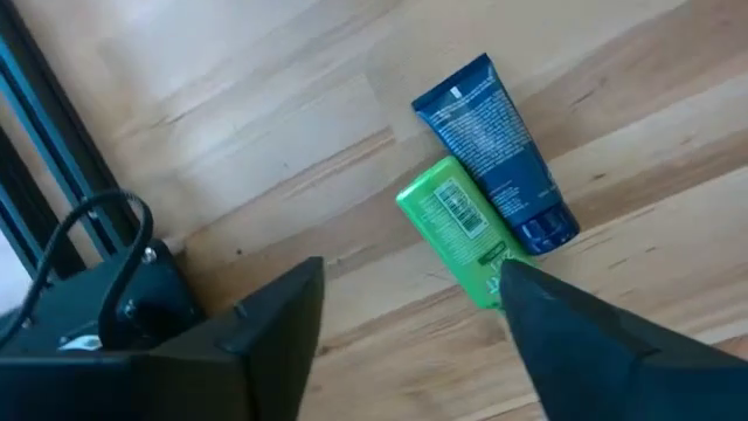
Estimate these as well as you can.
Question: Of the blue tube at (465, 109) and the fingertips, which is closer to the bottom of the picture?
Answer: the fingertips

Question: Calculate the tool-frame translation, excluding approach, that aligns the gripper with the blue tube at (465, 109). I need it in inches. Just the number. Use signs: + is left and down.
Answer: (-1.3, -1.6)

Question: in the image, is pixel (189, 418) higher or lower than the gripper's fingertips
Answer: lower

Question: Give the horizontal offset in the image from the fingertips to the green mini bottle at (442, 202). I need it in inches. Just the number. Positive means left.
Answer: -0.9

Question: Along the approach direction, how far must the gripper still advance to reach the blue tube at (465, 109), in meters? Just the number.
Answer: 0.100

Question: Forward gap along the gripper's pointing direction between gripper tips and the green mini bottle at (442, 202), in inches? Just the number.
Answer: 3.2

